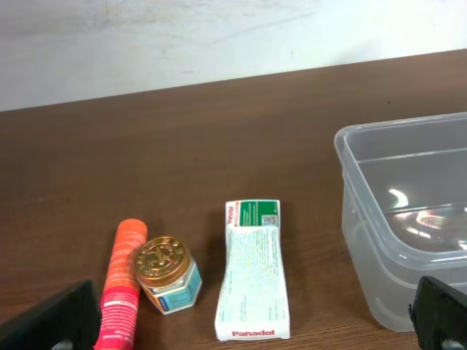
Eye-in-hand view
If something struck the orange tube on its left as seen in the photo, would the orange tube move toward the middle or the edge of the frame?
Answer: The middle
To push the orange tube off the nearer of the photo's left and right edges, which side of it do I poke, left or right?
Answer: Right
